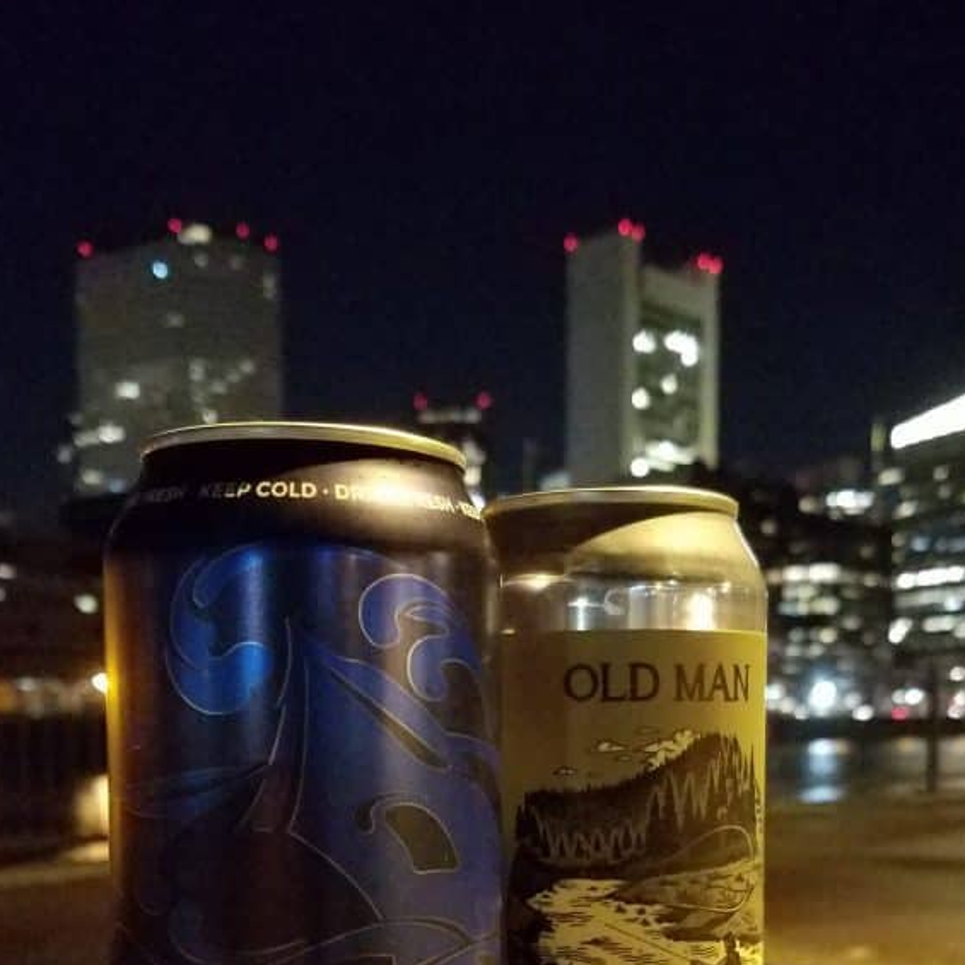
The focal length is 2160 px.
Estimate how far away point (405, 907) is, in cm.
35.4
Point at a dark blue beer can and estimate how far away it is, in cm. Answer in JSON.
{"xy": [301, 926], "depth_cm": 34.8}
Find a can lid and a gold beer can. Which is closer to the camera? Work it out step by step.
Can lid: pixel (308, 432), depth ~ 35.5 cm
Gold beer can: pixel (634, 885), depth ~ 40.5 cm
Comparison: 35.5 < 40.5
Answer: can lid
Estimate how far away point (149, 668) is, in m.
0.353
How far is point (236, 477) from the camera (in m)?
0.353
